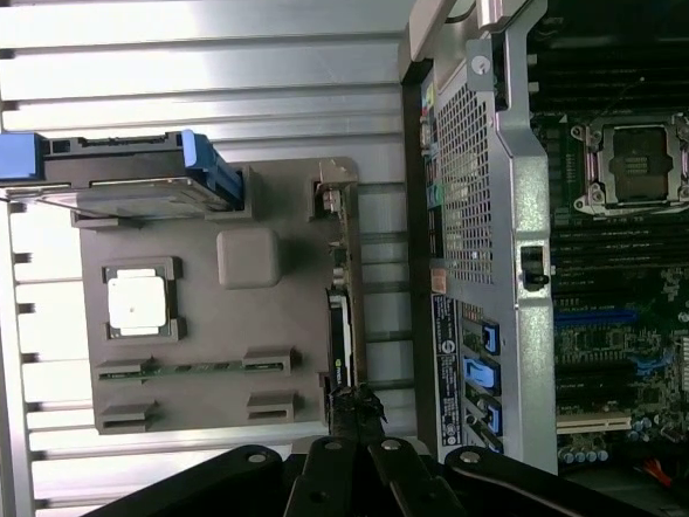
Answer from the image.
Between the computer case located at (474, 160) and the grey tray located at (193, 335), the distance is 9.6 in.
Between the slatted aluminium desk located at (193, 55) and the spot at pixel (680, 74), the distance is 14.9 in.
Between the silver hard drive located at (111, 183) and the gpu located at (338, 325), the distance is 5.9 in.
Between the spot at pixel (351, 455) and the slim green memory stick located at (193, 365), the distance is 10.9 in.
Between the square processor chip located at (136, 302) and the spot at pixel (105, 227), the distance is 2.5 in.
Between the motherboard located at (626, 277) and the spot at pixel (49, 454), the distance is 19.0 in.
